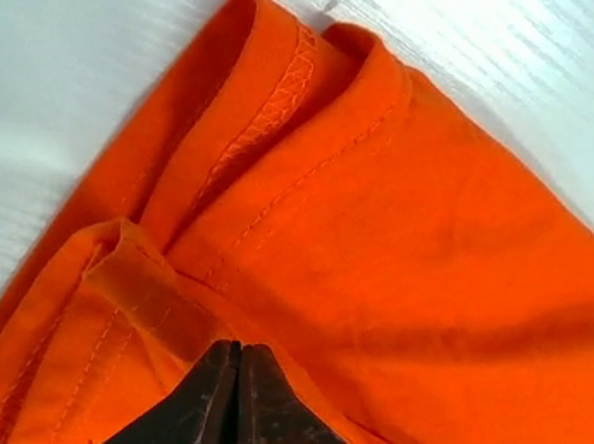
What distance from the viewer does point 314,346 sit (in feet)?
0.67

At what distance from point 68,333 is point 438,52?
122 mm

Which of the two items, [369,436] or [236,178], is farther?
[369,436]

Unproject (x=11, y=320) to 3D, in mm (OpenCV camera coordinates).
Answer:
(-75, 26, 171)

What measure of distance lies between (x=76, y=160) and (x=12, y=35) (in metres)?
0.03

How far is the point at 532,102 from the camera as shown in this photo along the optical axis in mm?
198

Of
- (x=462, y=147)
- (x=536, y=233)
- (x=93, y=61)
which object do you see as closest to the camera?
(x=93, y=61)

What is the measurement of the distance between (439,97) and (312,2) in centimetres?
4.2

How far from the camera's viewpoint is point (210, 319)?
0.574ft

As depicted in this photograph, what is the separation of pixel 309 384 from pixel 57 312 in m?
0.08

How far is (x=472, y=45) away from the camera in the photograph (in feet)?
0.60

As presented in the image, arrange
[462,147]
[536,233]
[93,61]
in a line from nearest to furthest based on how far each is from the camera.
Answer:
1. [93,61]
2. [462,147]
3. [536,233]

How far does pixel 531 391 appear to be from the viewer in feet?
0.79

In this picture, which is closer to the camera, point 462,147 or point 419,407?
point 462,147

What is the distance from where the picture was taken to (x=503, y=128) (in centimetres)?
19.9

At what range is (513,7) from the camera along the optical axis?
0.18 metres

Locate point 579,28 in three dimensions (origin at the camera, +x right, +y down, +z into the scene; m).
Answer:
(0.076, -0.052, 0.191)

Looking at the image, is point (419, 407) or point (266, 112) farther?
point (419, 407)

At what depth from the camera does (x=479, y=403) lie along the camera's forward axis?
0.775 ft

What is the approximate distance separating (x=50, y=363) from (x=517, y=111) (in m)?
0.15

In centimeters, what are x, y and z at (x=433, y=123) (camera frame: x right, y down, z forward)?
(3.5, -2.5, 18.1)

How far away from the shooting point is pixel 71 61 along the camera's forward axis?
15.6 cm
